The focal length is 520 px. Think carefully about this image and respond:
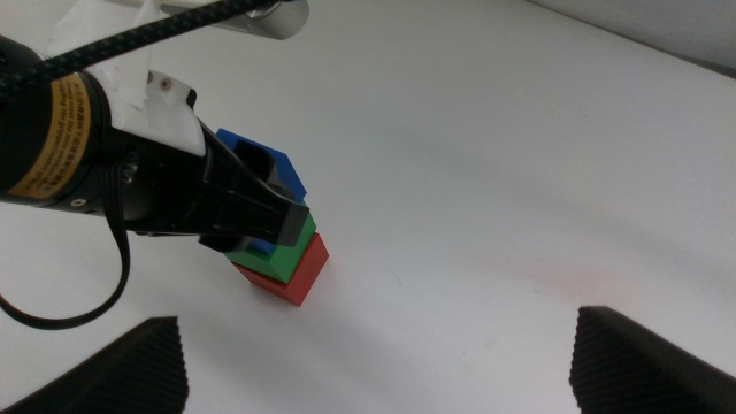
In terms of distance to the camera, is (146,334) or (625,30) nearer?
(146,334)

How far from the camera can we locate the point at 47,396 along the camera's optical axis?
3.19 inches

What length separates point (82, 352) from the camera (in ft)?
1.377

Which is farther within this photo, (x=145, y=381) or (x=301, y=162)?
(x=301, y=162)

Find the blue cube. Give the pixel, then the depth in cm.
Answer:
(288, 175), 31.3 cm

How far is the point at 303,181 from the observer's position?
1.531 ft

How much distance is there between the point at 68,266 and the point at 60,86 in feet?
1.058

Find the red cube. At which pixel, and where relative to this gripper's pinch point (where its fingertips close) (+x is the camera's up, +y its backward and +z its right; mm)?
[301,277], offset (-20, -275, -52)

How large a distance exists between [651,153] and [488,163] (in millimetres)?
136

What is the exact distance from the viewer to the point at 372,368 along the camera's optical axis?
0.392 m

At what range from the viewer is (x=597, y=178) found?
0.439 meters

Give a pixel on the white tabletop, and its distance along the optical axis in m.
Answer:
(519, 137), 0.464 m

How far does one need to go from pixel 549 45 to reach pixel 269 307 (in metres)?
0.359

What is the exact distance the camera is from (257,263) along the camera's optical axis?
35.0 cm

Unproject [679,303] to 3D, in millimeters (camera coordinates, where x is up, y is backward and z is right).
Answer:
(-70, -390, 238)

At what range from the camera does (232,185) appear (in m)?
0.253

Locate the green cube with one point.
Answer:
(294, 248)

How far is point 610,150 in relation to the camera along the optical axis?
0.450m

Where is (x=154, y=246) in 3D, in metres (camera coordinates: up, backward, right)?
(-0.032, -0.453, -0.179)

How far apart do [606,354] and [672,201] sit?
38.1 cm

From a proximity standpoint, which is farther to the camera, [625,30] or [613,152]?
[625,30]
